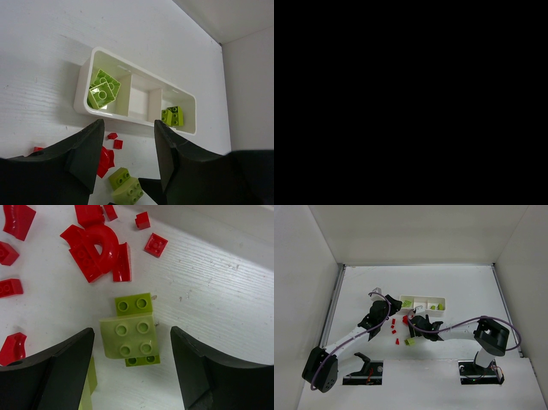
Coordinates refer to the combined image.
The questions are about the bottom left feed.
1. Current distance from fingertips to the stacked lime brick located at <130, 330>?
0.023 metres.
